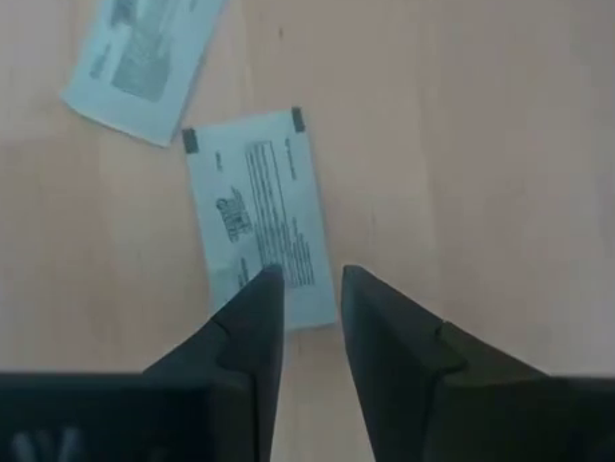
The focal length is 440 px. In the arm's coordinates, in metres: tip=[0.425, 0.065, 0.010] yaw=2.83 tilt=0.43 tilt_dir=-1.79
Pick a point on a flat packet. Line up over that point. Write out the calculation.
Flat packet: pixel (273, 253)
Where the gripper would land: (307, 290)
Error right in the image ~ -0.010 m
Error up in the image ~ 0.011 m
Image right, in the arm's axes = (cos(yaw), sin(yaw)) = (cos(2.83), sin(2.83)) = (-0.952, 0.307)
Image up, in the arm's axes = (-sin(yaw), cos(yaw)) = (-0.307, -0.952)
Move = error right * image right + error up * image up = -0.010 * (-0.952, 0.307) + 0.011 * (-0.307, -0.952) = (0.006, -0.014) m
Target = tip + move = (0.425, 0.065) + (0.006, -0.014) = (0.431, 0.051) m
Distance to move = sqrt(0.006**2 + (-0.014)**2) = 0.015 m
Lined up already (within 0.02 m)? 0.015 < 0.02, so yes
